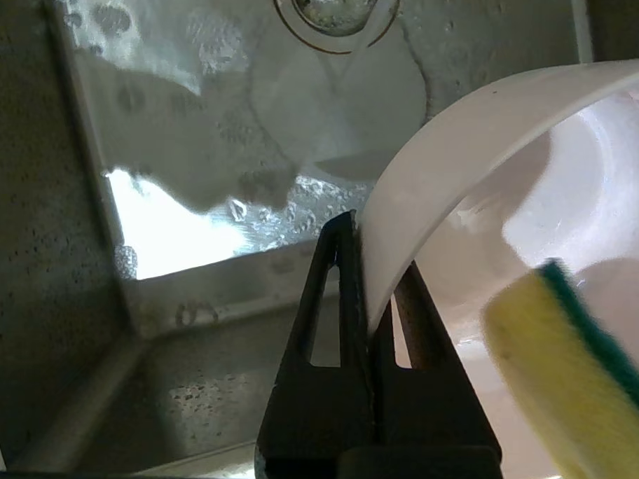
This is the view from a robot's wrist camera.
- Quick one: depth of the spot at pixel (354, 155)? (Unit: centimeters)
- That's 42.2 centimeters.
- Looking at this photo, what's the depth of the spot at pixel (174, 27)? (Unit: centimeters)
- Close to 38.8 centimeters.
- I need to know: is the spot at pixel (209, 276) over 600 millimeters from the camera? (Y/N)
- N
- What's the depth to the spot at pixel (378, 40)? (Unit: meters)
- It's about 0.423 meters away.
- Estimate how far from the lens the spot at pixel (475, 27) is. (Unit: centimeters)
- About 44.3 centimeters from the camera.
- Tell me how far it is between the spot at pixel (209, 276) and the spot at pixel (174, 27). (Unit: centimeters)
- I get 21.5 centimeters.
